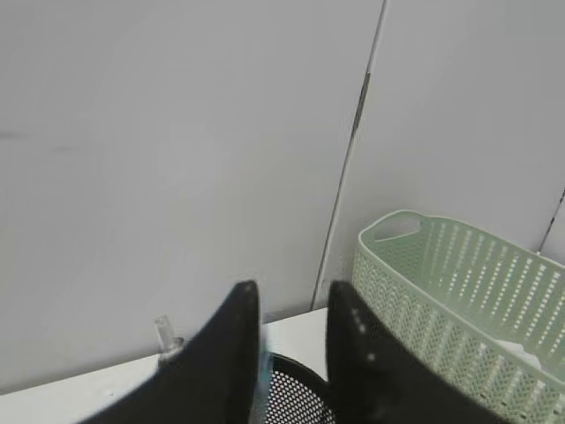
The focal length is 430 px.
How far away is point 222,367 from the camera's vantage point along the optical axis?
0.253 feet

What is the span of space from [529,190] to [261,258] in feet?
1.27

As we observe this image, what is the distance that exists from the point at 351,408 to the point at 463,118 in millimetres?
387

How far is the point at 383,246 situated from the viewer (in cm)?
38.6

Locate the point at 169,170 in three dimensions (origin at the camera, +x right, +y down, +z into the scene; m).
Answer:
(-0.072, -0.016, 0.277)

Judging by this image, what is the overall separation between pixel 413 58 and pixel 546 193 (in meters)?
0.35

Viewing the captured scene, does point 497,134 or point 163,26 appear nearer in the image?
point 163,26

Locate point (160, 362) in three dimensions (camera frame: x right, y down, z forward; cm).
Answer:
(-8.5, 11.6, 30.5)

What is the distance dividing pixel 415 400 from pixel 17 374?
0.961 ft

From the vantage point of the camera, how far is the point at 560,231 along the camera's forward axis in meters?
0.61

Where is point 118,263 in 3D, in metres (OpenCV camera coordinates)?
(-0.107, 0.044, 0.285)

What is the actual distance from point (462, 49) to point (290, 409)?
32.5 cm

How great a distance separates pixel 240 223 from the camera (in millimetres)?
326

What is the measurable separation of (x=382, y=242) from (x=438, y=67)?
0.514 ft

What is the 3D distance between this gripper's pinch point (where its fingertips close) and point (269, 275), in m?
0.25

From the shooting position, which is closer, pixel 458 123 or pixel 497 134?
pixel 458 123

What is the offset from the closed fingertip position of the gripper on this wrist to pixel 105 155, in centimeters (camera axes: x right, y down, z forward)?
(-10.5, -5.9, 13.2)

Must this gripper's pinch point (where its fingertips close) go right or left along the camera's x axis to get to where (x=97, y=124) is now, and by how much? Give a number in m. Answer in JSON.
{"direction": "left", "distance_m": 0.105}

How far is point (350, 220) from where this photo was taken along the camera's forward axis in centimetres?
39.2

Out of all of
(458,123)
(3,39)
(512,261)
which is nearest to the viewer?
(3,39)

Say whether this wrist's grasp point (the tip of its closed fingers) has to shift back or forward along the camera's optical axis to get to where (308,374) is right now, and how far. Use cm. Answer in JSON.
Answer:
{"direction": "forward", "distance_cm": 6.4}

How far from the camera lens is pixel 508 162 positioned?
0.50m

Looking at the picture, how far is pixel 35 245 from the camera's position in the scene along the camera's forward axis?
25.2cm

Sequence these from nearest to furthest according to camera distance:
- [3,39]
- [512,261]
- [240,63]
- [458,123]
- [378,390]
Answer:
1. [378,390]
2. [3,39]
3. [240,63]
4. [512,261]
5. [458,123]

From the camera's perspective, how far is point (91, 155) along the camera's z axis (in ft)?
0.81

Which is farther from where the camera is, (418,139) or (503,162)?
(503,162)

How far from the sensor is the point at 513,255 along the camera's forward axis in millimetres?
384
